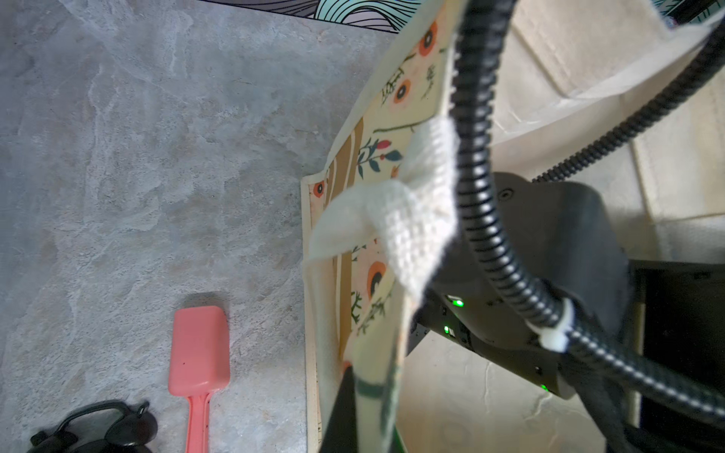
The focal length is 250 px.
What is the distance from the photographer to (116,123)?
312 mm

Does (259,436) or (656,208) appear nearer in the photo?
(656,208)

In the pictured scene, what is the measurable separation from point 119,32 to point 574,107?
52.5cm

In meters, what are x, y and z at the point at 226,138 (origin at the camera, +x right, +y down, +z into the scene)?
(-0.175, -0.119, 0.342)

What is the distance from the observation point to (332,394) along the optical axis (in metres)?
0.105

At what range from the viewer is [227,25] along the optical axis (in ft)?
1.289

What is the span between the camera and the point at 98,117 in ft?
1.015

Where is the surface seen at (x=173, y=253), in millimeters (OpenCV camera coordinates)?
(-208, 21, 289)

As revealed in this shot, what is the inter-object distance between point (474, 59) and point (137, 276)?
1.157 ft

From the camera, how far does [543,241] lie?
3.23 inches

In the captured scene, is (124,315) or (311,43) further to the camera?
(311,43)

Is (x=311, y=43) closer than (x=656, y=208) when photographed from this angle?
No

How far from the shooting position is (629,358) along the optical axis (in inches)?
2.73

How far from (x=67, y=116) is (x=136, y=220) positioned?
5.90 inches

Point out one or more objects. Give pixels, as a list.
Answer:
- white woven handle (412, 219)

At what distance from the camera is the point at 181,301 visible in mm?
278

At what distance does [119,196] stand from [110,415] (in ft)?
0.691

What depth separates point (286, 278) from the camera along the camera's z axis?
312 mm
